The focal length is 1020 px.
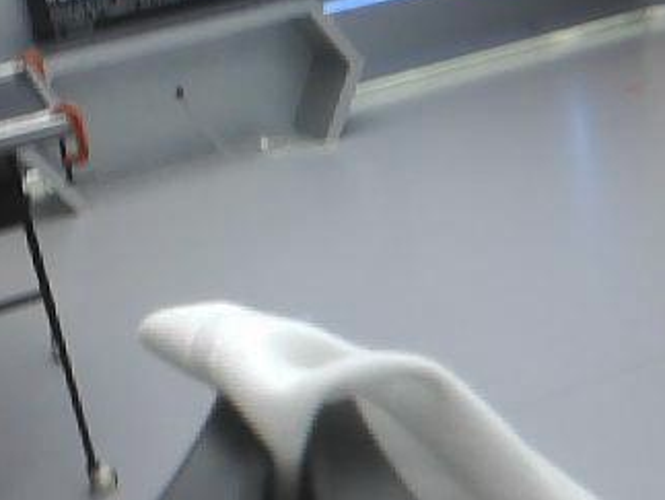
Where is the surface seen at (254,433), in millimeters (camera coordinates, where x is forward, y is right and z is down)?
(102, -8, 18)

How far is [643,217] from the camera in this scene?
3.084m

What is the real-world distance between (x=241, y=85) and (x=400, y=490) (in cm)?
419.6

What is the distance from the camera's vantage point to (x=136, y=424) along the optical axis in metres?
2.527

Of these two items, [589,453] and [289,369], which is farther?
[589,453]

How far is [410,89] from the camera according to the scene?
15.075 ft

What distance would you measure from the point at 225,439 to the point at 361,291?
9.296ft

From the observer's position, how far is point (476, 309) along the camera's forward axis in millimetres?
2716

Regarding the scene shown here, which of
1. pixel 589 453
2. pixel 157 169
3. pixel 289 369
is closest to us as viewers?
pixel 289 369

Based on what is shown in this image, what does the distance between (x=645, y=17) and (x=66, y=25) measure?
9.139 ft

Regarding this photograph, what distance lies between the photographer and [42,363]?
2.931 meters

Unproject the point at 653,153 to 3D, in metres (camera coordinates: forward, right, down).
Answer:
(3.517, 1.088, -0.333)

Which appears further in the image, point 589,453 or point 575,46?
point 575,46

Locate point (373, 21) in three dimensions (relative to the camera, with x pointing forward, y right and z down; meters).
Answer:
(4.467, 0.183, -1.015)

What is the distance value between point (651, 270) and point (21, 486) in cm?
169.1

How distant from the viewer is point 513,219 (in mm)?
3219

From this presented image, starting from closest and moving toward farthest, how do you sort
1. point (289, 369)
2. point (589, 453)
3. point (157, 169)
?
point (289, 369) → point (589, 453) → point (157, 169)

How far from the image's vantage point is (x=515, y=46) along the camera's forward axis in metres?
4.777

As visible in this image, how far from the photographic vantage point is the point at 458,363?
2.480 metres

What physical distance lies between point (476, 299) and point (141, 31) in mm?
1946

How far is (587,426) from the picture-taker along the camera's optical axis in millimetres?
2167

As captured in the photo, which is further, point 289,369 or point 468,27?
point 468,27
